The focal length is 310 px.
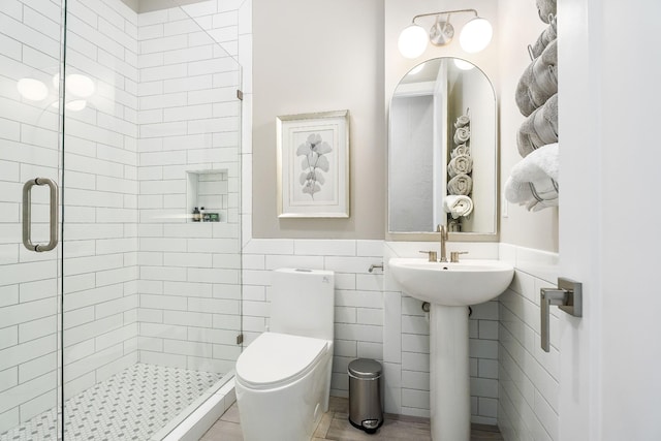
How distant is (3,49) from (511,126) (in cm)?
219

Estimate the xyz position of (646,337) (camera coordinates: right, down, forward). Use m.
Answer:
(0.38, 0.14, 0.37)

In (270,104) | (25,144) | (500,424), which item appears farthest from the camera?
(270,104)

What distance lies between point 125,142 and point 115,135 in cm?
5

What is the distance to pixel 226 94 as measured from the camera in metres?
2.02

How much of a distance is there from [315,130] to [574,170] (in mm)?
1587

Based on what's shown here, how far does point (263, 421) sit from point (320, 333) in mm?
603

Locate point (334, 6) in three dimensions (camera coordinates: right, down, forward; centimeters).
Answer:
(2, -130, 191)

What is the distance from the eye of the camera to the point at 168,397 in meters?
1.68

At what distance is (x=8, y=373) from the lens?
1312 mm

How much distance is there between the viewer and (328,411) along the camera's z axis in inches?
70.6

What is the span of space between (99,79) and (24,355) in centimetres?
136

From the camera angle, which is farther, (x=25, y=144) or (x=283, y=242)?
(x=283, y=242)

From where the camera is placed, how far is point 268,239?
2049 mm

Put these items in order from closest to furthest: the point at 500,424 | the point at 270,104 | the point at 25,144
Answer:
1. the point at 25,144
2. the point at 500,424
3. the point at 270,104

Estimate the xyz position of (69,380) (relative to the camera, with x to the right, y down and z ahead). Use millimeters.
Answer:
(-1176, 722, 1410)

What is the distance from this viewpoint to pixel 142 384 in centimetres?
171

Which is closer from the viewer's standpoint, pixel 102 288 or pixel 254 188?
pixel 102 288

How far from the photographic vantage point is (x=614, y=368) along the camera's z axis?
1.39 feet

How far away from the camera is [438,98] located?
171 centimetres

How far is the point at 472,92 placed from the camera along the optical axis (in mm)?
1658

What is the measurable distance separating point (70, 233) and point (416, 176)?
1.77 metres

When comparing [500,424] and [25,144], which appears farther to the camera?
[500,424]
